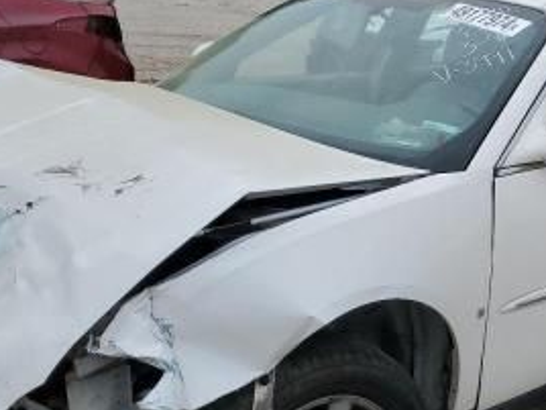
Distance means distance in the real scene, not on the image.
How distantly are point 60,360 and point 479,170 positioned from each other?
131 centimetres

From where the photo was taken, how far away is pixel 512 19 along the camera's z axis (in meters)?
3.78

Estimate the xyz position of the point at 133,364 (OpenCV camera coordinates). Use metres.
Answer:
(-0.34, 0.39, 2.87)

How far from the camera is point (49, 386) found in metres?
2.87

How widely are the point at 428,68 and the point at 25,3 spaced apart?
13.9 feet

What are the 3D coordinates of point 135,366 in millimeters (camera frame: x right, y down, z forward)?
(-333, 393, 2877)

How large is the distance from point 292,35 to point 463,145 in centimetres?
124

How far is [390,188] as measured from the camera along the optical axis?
10.3 feet

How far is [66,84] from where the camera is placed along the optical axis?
3975 millimetres

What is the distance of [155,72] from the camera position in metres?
12.1

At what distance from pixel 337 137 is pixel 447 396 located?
2.75 feet

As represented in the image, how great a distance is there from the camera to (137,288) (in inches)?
109

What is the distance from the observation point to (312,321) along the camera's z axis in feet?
9.29

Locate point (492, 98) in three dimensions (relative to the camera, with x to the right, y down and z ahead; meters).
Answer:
(0.66, -0.32, 3.49)

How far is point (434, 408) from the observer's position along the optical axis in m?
3.40

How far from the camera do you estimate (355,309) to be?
2946mm
